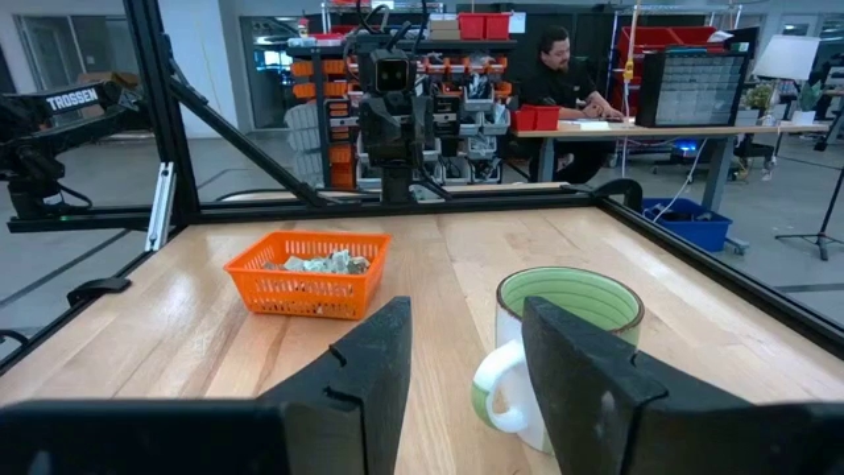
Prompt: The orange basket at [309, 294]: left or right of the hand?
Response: left

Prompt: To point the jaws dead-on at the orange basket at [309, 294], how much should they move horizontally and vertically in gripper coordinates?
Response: left: 13 cm, then down: 14 cm

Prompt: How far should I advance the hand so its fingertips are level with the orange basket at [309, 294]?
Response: 28 cm

